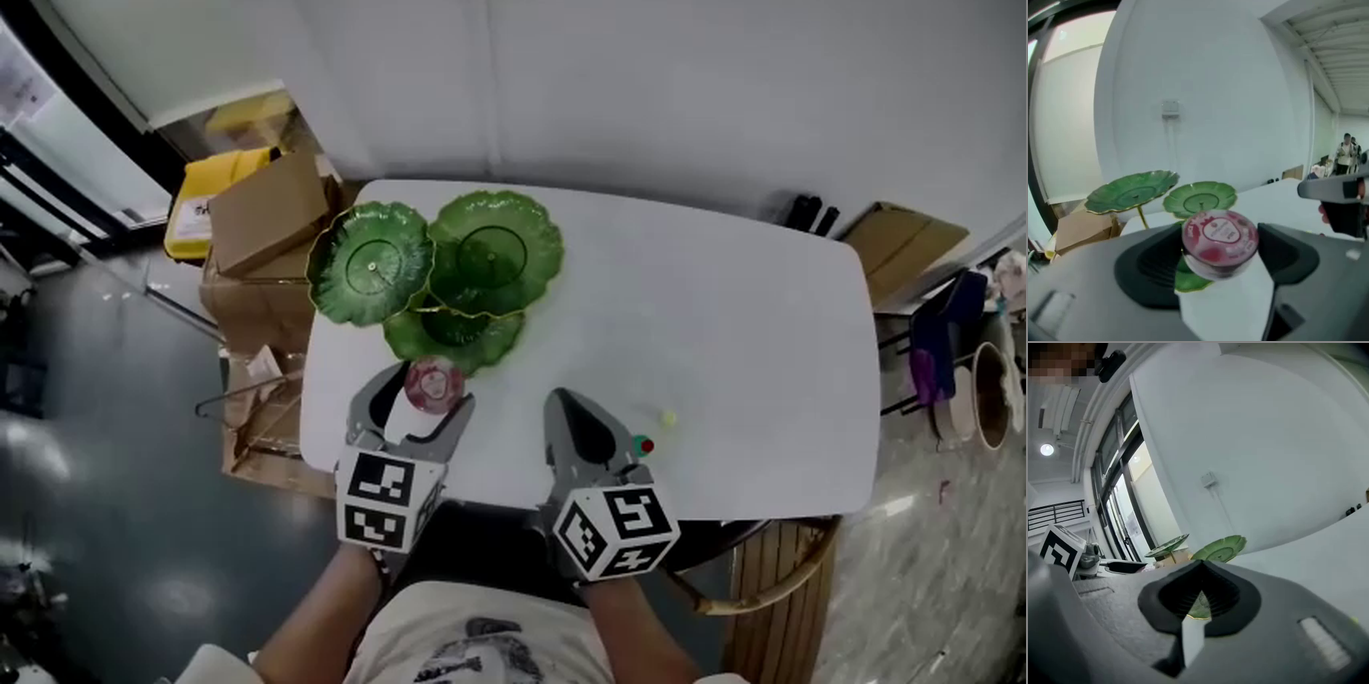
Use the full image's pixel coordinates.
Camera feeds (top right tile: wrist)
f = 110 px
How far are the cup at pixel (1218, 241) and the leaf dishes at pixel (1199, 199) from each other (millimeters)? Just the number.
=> 265
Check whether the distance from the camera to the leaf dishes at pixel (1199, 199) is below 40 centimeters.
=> yes
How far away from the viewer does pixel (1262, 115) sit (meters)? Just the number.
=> 0.724
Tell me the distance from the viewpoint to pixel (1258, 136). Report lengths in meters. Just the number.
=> 0.753
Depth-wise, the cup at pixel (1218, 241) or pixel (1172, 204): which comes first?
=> cup at pixel (1218, 241)
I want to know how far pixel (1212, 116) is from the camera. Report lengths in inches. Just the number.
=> 23.9
